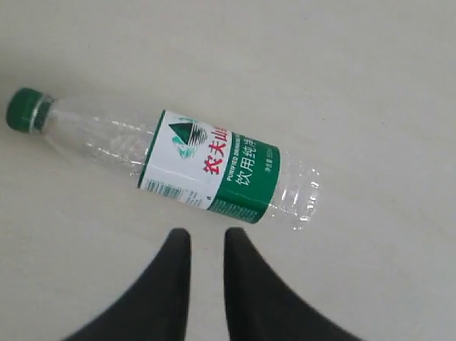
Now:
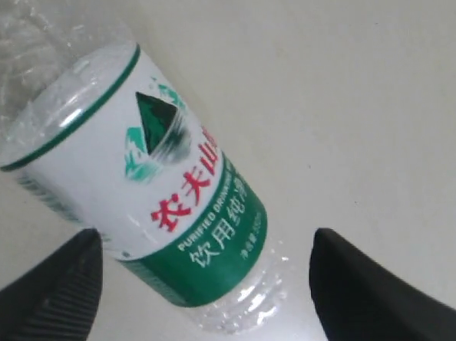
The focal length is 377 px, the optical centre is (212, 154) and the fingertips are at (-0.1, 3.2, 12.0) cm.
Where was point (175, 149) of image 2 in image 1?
[198, 138]
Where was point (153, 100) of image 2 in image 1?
[177, 124]
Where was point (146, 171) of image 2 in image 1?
[189, 151]
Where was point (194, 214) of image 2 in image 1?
[225, 161]
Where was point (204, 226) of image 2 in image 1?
[233, 164]
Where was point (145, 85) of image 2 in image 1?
[171, 121]
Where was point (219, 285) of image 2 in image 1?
[265, 192]
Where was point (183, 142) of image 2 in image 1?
[202, 134]
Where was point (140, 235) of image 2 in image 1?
[207, 183]
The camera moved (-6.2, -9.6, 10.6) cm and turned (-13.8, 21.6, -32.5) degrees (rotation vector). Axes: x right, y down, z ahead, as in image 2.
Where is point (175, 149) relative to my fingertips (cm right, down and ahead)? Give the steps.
Same point in image 1: (198, 138)
Lens distortion: small
Without the rotation = (198, 138) rotated by (13.8, -21.6, 32.5) degrees = (91, -6)
Disparity in y = -6 - 149 = -155 px
Pixels from centre = -6 - 154 = -160 px
Depth = (focal length * move down - pixels from centre * move ahead) / disparity = (377 * (-9.6) - (-160) * 10.6) / (-155) = (-3619.2 - (-1696)) / (-155) = -1923.2 / (-155) = 12.4 cm
Right of the camera = (x - centre x) * depth / focal length = (175 - 212) * 12.4 / 377 = -1.2 cm
Down from the camera = (y - centre y) * depth / focal length = (149 - 154) * 12.4 / 377 = -0.2 cm
Offset = (right, down, depth) - fingertips = (-1.2, -0.2, 12.4) - (-0.1, 3.2, 12.0) = (-1.1, -3.4, 0.4) cm
Between the fingers? no
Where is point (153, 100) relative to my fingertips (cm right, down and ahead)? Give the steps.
Same point in image 1: (177, 124)
Lens distortion: small
Without the rotation = (177, 124) rotated by (13.8, -21.6, 32.5) degrees = (77, -36)
Disparity in y = -36 - 100 = -136 px
Pixels from centre = -36 - 154 = -190 px
Depth = (focal length * move down - pixels from centre * move ahead) / disparity = (377 * (-9.6) - (-190) * 10.6) / (-136) = (-3619.2 - (-2014)) / (-136) = -1605.2 / (-136) = 11.8 cm
Right of the camera = (x - centre x) * depth / focal length = (153 - 212) * 11.8 / 377 = -1.8 cm
Down from the camera = (y - centre y) * depth / focal length = (100 - 154) * 11.8 / 377 = -1.7 cm
Offset = (right, down, depth) - fingertips = (-1.8, -1.7, 11.8) - (-0.1, 3.2, 12.0) = (-1.7, -4.9, -0.2) cm
Between the fingers? no
